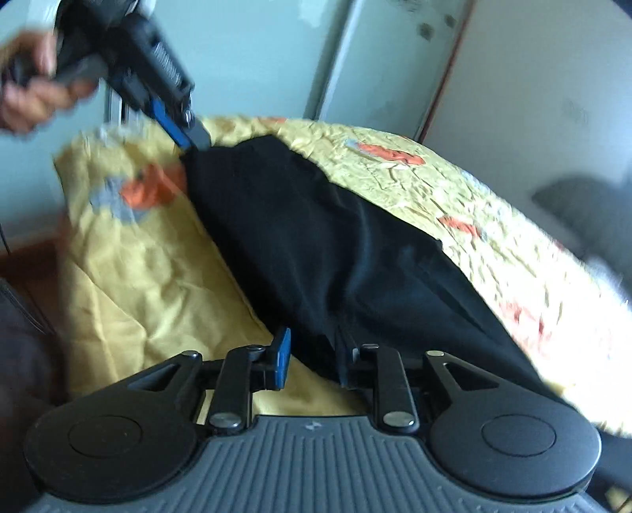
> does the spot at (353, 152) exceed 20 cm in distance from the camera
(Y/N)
Y
